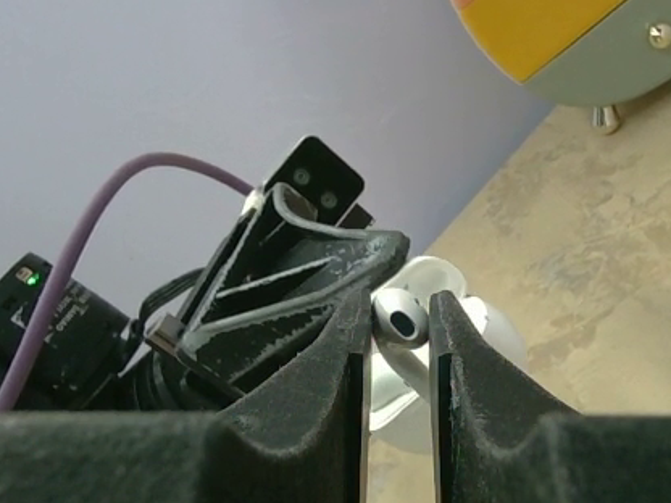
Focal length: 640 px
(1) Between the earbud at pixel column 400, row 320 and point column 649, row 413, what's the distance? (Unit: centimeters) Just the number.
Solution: 26.8
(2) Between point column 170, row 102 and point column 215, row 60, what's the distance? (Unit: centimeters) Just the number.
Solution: 6.2
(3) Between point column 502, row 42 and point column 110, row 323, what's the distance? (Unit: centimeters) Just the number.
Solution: 37.9
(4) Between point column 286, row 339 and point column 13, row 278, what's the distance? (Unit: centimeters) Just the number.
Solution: 14.1
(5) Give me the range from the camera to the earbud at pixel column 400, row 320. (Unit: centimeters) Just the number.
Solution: 12.2
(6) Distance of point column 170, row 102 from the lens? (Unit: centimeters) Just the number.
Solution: 65.8
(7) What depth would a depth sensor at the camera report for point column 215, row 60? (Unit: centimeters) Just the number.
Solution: 65.3
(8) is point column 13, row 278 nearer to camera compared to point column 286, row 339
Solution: No
